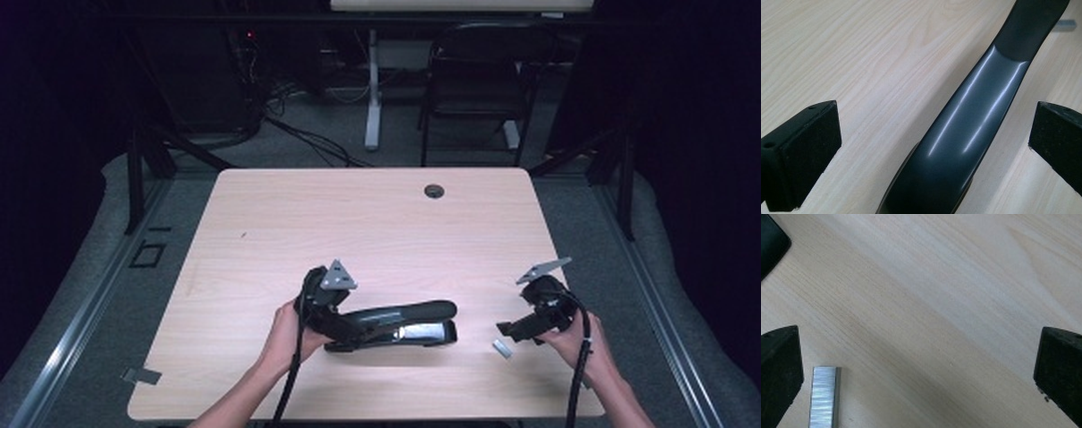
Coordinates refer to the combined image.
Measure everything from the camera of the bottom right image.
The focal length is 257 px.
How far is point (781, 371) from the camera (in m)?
0.08
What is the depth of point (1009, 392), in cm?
13.8
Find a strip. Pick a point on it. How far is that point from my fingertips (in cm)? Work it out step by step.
Where the fingertips would meet: at (915, 334), depth ≈ 11.2 cm
Strip: at (824, 401), depth ≈ 13.1 cm
Forward = object depth - fingertip depth = 13.1 - 11.2 = 1.9 cm
Right of the fingertips ≈ -4.5 cm
Down from the fingertips ≈ 3.6 cm
Distance = sqrt(forward^2 + right^2 + down^2) = sqrt(1.9^2 + (-4.5)^2 + 3.6^2) = 6.1 cm
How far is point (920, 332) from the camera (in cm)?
14.7
